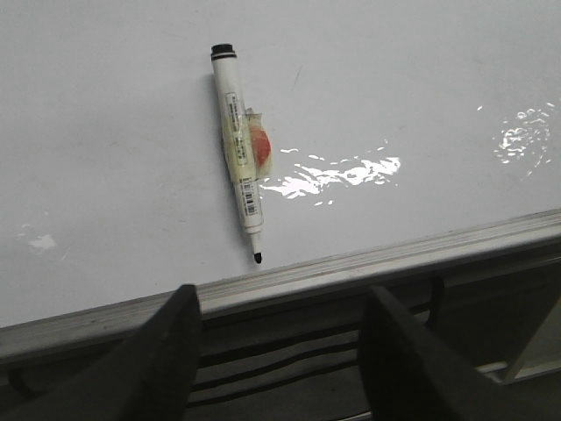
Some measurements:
Does a 3 cm opening suffice to grasp the marker located at (x=238, y=151) across its width? (Y/N)

Y

What would the marker located at (x=238, y=151) measure tip to tip, in centimetres? Leave out the unit.

13.4

